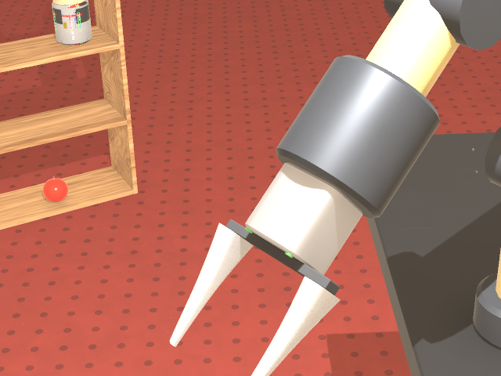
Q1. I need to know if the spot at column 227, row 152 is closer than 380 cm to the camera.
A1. yep

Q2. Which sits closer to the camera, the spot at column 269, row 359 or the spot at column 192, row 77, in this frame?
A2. spot at column 269, row 359

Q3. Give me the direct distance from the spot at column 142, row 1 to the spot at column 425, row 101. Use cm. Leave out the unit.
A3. 337.0

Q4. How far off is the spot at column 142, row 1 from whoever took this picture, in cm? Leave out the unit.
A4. 378.2

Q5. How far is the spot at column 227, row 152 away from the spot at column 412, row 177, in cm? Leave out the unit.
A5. 159.3

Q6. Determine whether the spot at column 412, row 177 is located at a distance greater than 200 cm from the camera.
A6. nope

